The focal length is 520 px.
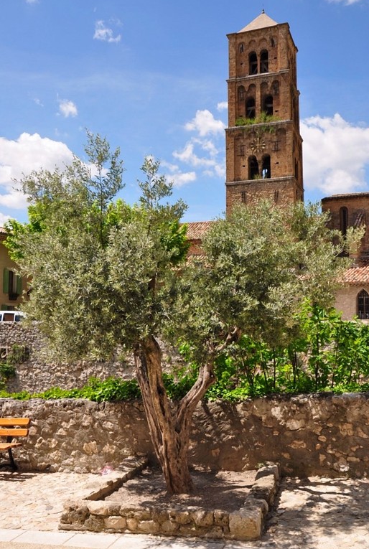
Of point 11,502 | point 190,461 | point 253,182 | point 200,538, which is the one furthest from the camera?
point 253,182

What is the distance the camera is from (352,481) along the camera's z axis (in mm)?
8983

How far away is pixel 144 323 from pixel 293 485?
13.7 ft

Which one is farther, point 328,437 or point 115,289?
point 328,437

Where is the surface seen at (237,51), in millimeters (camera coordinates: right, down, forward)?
(4542, -19226, 44970)

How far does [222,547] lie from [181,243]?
24.4 m

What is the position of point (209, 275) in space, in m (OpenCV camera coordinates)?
(0.37, 0.02, 7.75)

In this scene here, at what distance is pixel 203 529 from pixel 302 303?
11.6 feet

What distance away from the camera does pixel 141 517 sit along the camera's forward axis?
7.00 metres

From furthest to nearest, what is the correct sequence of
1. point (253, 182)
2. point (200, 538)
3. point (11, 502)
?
point (253, 182) → point (11, 502) → point (200, 538)

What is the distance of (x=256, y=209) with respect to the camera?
9625 mm

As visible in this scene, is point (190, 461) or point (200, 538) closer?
point (200, 538)

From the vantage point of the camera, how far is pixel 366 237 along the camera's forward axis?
125 ft

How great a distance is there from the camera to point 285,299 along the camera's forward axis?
7.44 m

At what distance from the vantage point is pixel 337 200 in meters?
40.2

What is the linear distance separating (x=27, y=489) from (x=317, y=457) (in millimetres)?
5202

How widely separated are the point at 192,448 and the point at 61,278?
455cm

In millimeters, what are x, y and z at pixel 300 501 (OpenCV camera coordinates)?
(1774, 3482, 8039)

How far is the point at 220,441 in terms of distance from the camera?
982 cm

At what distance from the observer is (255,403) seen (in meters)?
9.73

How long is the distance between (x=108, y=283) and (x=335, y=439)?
5.12 metres

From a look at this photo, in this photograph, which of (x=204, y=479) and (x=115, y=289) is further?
(x=204, y=479)

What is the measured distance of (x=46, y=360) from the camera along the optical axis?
8395mm
